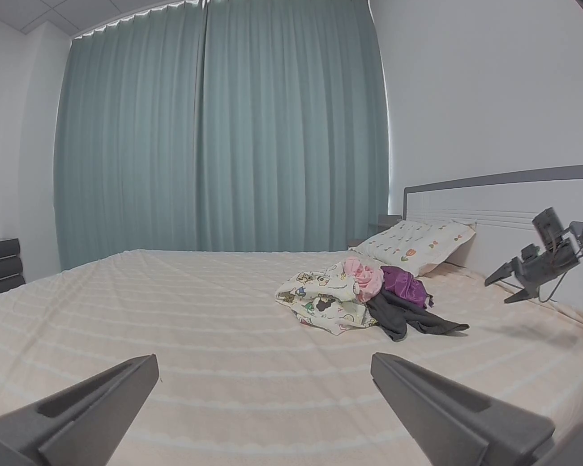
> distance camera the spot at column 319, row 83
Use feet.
~6.0 ft.
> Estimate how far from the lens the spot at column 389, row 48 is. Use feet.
~5.3 ft.
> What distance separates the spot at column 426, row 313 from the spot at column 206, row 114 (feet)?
~6.7 ft.
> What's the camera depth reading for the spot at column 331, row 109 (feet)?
~6.1 ft.
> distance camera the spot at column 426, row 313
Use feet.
~1.8 ft.
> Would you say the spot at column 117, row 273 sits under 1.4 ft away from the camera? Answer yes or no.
No.
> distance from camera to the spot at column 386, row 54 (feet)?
~5.5 ft.
